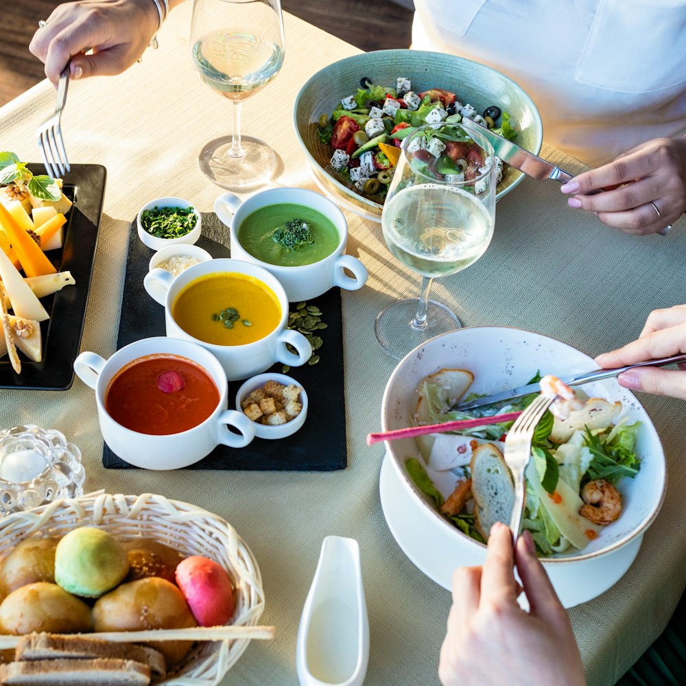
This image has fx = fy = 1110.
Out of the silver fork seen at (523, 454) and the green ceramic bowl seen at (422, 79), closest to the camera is the silver fork.
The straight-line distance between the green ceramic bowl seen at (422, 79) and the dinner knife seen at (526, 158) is 19.7 cm.
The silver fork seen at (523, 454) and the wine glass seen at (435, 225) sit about 21.7 cm from each other.
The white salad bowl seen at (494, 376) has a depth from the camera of 88.7 cm.
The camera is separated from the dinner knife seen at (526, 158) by 97.7 cm.
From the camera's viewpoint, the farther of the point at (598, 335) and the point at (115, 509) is the point at (598, 335).
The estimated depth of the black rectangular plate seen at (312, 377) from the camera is 91.8 cm.
